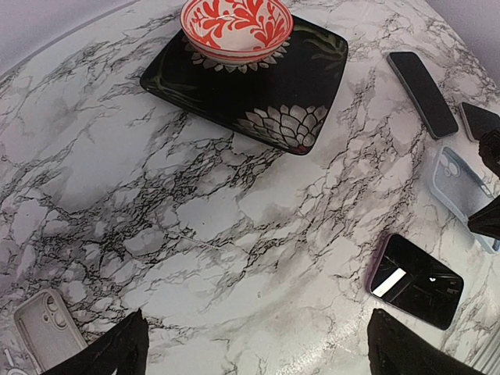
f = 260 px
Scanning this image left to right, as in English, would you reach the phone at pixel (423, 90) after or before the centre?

after

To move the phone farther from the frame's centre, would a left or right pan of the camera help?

left

